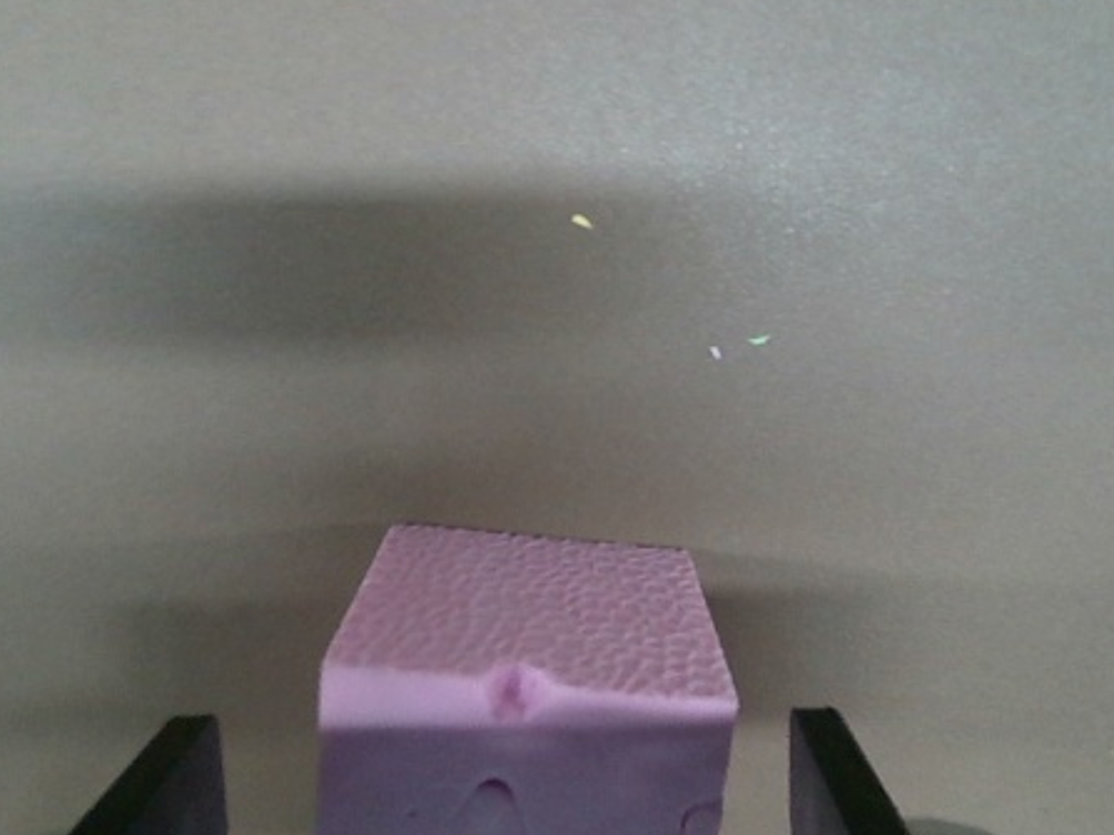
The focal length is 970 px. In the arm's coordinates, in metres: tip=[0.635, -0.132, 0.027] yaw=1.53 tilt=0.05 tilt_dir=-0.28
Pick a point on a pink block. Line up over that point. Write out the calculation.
Pink block: pixel (522, 756)
Spot straight below the gripper: (507, 723)
Error right in the picture: about 0.004 m
Error up in the picture: about 0.006 m, ignoring height (the point only appears below the landing spot because of the viewpoint)
Picture right, in the arm's axes = (cos(yaw), sin(yaw)) = (cos(1.53), sin(1.53)) = (0.041, 0.999)
Picture up, in the arm's axes = (-sin(yaw), cos(yaw)) = (-0.999, 0.041)
Move = error right * picture right + error up * picture up = 0.004 * (0.041, 0.999) + 0.006 * (-0.999, 0.041) = (-0.006, 0.004) m
New position = tip + move = (0.635, -0.132) + (-0.006, 0.004) = (0.629, -0.128) m
Distance to move = sqrt((-0.006)^2 + 0.004^2) = 0.007 m
Lined up to begin with (within 0.02 m)? 0.007 < 0.02, so yes
